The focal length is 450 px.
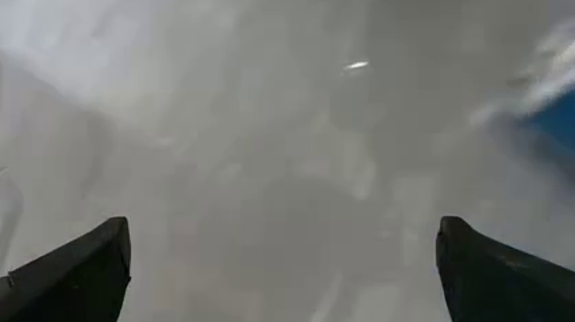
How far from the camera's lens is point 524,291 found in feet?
0.26

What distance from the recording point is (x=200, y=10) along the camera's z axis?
22.9cm

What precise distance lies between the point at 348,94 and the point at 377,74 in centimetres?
1.7

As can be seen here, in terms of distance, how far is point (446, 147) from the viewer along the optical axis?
222mm

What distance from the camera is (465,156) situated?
22.2cm

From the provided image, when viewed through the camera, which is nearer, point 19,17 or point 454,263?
point 454,263

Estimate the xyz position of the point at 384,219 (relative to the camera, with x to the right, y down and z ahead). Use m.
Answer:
(0.046, 0.028, 0.220)

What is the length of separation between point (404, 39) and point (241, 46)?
8.1 cm

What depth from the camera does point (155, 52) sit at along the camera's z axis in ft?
0.75

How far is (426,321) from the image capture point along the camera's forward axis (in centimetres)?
21.6

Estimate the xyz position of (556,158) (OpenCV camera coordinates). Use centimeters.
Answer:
(12.6, -0.1, 22.2)

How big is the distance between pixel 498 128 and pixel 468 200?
3.7 cm

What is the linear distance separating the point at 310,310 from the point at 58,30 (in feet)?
0.64

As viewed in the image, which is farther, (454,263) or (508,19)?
(508,19)

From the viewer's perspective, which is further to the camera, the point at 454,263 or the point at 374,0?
the point at 374,0

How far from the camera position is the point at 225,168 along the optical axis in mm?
222

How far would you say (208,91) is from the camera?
22.6 centimetres

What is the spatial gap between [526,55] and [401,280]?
0.404 ft

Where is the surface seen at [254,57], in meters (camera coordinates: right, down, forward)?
(-0.017, -0.053, 0.227)

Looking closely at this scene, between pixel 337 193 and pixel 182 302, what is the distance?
0.306 ft

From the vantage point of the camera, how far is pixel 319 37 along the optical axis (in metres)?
0.23
